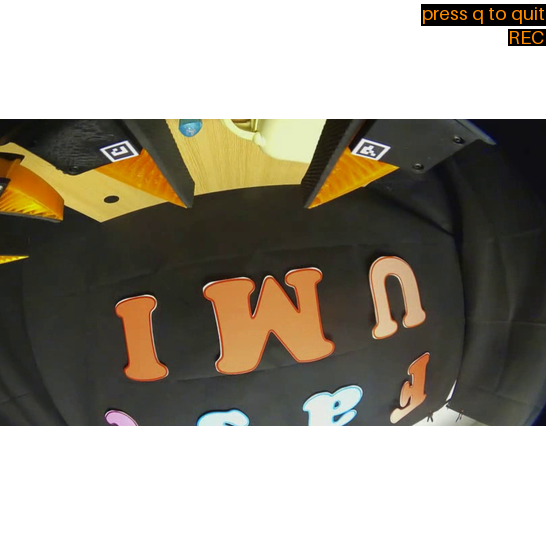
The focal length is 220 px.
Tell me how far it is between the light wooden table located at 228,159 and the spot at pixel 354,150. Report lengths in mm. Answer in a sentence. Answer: Between the light wooden table located at 228,159 and the spot at pixel 354,150, the distance is 650 millimeters.
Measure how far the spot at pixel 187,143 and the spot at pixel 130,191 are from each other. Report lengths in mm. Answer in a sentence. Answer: The distance of the spot at pixel 187,143 from the spot at pixel 130,191 is about 293 millimeters.
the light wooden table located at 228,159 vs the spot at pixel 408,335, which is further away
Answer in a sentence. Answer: Between the light wooden table located at 228,159 and the spot at pixel 408,335, the greater distance from the camera belongs to the spot at pixel 408,335.
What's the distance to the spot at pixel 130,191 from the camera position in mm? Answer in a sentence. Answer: The camera is separated from the spot at pixel 130,191 by 585 millimeters.
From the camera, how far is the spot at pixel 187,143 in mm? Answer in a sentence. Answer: Along the camera's viewing axis, the spot at pixel 187,143 is 464 millimeters out.
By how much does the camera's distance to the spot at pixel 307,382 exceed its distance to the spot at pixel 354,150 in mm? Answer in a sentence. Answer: With the spot at pixel 354,150 set to zero depth, the spot at pixel 307,382 sits at 552 millimeters.
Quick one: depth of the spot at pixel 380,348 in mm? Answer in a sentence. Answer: The distance from the camera to the spot at pixel 380,348 comes out to 676 millimeters.
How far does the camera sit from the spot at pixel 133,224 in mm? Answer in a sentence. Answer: Relative to the camera, the spot at pixel 133,224 sits at a depth of 677 millimeters.
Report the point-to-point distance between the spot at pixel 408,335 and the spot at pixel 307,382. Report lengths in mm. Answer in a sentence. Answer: The spot at pixel 307,382 lies at a distance from the spot at pixel 408,335 of about 451 millimeters.
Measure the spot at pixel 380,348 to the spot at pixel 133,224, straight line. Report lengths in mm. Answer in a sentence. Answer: The estimated distance from the spot at pixel 133,224 to the spot at pixel 380,348 is 1052 millimeters.
